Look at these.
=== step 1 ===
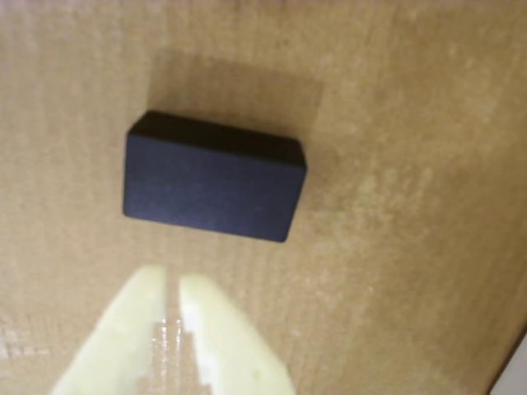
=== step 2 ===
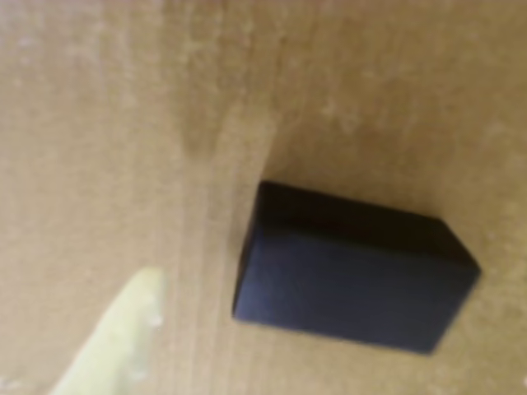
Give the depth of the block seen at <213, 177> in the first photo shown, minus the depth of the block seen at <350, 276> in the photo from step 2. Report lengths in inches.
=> 1.2
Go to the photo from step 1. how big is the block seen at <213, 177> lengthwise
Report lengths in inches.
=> 1.3
